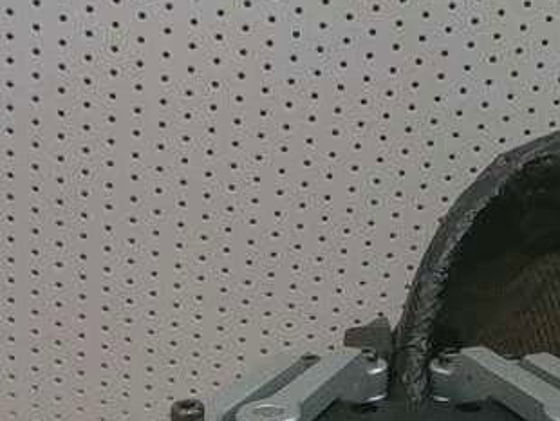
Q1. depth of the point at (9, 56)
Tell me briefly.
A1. 49.4cm from the camera.

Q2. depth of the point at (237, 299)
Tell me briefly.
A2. 54.8cm from the camera.

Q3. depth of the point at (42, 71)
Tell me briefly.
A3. 49.6cm from the camera.

